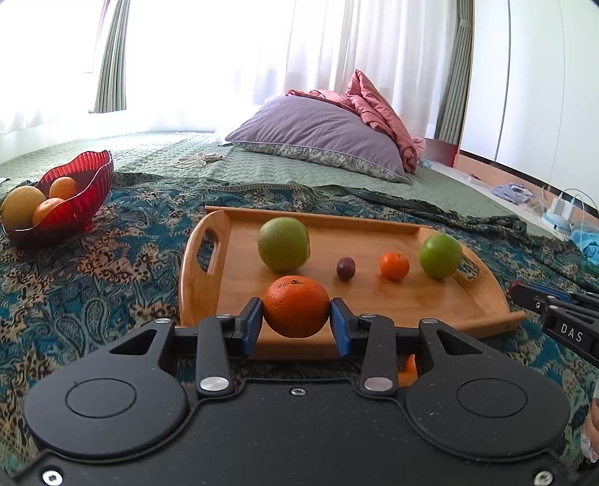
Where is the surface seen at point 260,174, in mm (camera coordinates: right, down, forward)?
(-99, -163, 725)

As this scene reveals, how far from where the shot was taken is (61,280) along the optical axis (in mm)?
230

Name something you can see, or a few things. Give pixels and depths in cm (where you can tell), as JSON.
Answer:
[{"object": "patterned blue cloth", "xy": [93, 283], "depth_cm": 23.8}, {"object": "wooden tray", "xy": [429, 303], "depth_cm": 28.9}, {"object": "small mandarin", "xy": [394, 266], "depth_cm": 31.3}, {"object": "purple pillow", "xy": [318, 135], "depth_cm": 97.6}, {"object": "red glass bowl", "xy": [81, 203]}]

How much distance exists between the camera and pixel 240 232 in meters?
0.382

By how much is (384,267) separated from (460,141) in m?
1.755

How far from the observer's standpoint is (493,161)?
50.34 inches

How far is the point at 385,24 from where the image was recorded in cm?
137.9

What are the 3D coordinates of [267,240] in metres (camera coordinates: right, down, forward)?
(-0.031, 0.005, 0.284)

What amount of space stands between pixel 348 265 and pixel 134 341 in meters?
0.255

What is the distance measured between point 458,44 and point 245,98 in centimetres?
155.7

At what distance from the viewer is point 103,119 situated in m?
1.339

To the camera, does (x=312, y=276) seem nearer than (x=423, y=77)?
Yes

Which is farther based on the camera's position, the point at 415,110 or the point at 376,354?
the point at 415,110

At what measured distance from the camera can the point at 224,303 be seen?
249mm

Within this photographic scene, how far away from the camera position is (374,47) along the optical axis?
1.461 meters

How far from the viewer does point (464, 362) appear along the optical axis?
6.2 centimetres

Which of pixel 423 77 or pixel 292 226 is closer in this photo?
pixel 292 226

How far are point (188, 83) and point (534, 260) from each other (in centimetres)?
183.5
